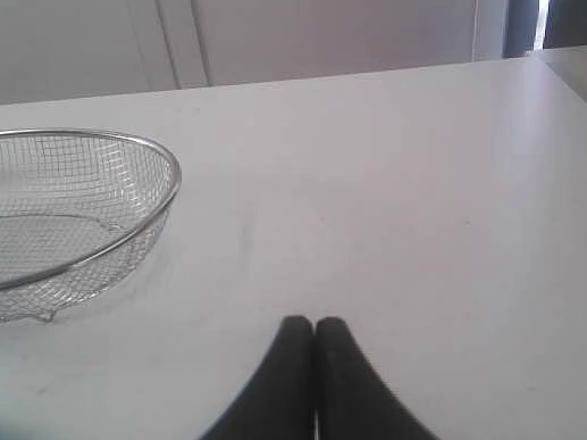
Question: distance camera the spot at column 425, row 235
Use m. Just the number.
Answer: 0.41

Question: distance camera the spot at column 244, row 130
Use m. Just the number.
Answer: 0.58

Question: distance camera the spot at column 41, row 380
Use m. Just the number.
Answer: 0.34

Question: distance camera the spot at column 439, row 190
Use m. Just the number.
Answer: 0.46

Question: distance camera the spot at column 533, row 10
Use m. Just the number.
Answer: 0.83

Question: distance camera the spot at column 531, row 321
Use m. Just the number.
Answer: 0.33

